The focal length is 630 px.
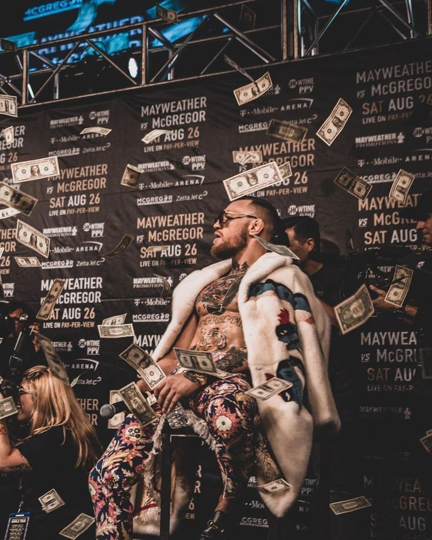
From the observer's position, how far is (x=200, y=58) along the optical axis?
15.5 feet

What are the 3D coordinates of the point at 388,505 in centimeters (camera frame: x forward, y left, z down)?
(319, -87, 120)

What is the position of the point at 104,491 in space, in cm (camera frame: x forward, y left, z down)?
(271, 48, 95)

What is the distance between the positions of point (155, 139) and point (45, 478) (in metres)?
2.18

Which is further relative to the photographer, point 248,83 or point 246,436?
point 248,83

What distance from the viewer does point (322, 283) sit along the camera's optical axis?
346 centimetres

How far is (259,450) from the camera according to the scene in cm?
274

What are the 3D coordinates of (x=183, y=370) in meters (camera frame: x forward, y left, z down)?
(2.92, 0.15, 0.47)

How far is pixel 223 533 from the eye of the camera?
2.44 m

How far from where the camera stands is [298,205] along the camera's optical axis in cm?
363

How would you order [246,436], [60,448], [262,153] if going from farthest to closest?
1. [262,153]
2. [60,448]
3. [246,436]

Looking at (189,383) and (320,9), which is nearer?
(189,383)

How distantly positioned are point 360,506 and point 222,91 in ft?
8.32

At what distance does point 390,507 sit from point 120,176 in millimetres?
2550

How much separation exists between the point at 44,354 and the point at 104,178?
3.95 feet

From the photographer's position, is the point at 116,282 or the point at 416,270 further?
the point at 116,282

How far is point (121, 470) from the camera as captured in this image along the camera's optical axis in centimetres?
271

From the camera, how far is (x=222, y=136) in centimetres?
390

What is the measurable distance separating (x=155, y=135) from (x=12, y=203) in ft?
3.45

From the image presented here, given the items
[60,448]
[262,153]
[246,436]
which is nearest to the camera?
[246,436]

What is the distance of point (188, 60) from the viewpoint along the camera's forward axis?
4742 millimetres

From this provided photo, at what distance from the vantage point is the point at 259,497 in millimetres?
3320

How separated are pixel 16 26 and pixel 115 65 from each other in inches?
80.7
